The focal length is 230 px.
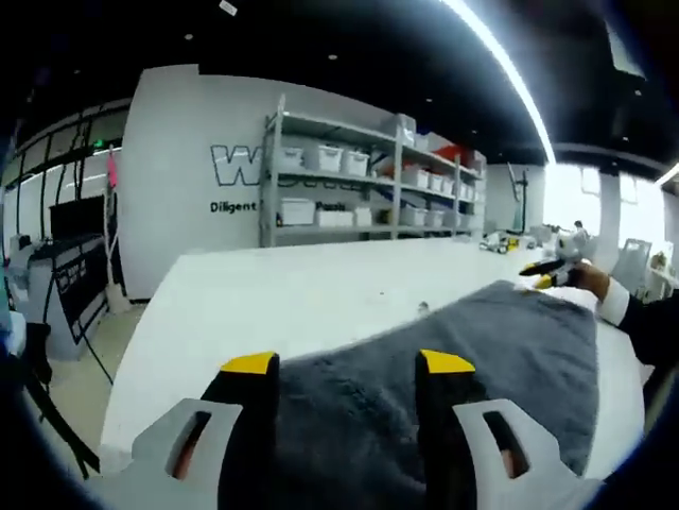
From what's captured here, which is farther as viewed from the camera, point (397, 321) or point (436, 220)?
point (436, 220)

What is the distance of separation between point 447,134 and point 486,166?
7.189 ft

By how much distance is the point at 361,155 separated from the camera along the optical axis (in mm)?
2241

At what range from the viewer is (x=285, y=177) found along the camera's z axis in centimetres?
243.4

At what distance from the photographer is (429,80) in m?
2.12

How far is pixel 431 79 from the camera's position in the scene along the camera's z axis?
208.3 centimetres

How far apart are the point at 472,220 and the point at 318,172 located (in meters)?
3.87

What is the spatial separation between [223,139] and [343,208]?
1.78 meters

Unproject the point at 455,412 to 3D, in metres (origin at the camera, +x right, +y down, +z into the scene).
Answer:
(0.040, 0.057, 0.058)

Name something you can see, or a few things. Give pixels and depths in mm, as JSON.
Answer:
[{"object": "white table", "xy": [275, 298], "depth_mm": 423}, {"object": "dark grey towel", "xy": [509, 351], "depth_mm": 227}]

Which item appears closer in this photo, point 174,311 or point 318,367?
point 318,367

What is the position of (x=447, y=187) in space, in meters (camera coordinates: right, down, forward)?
(1.686, -1.083, 3.289)

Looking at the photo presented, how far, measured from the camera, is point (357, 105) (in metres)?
2.81

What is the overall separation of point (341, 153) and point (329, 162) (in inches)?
6.83

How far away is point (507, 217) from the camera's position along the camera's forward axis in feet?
15.05

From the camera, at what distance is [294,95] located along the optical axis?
230.0 cm

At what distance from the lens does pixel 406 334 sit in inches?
11.95

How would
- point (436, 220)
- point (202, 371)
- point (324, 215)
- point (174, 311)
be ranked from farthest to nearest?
point (436, 220), point (324, 215), point (174, 311), point (202, 371)
